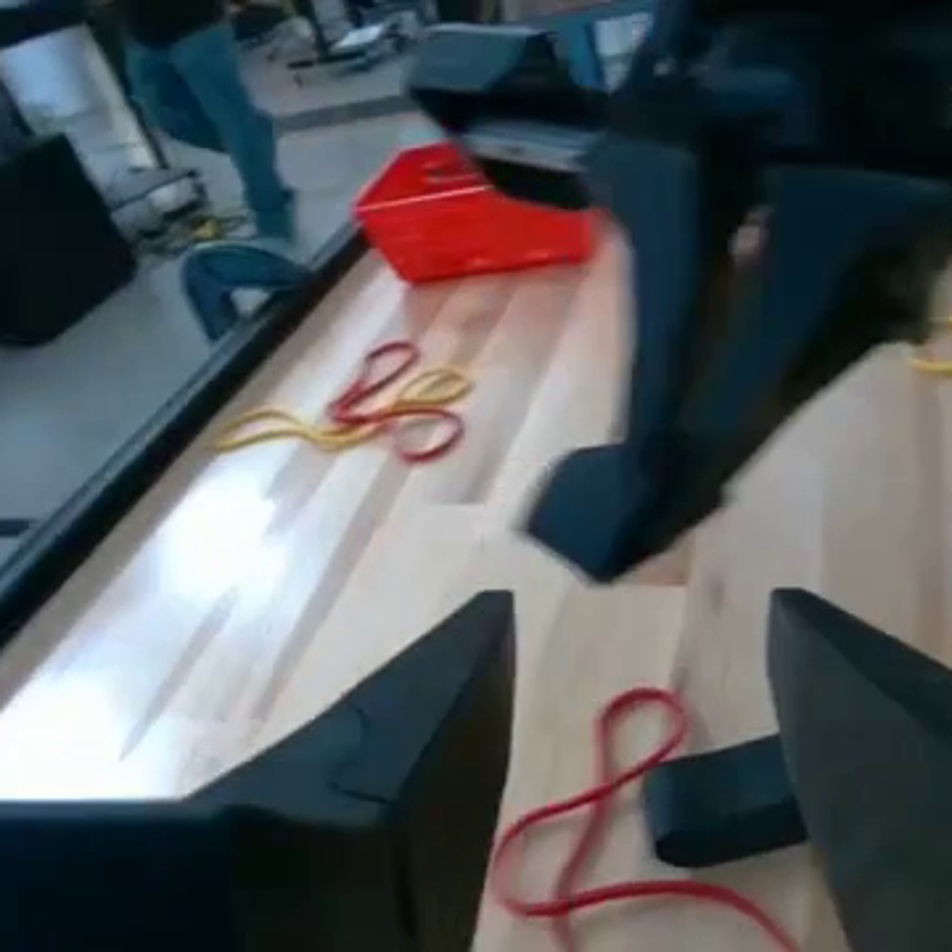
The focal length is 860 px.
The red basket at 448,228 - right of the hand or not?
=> No.
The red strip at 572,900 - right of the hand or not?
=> No.
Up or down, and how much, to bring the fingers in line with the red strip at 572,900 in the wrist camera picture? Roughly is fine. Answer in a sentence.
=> In the end effector frame, the vertical misalignment between the approach axis and the red strip at 572,900 is 12 cm down.
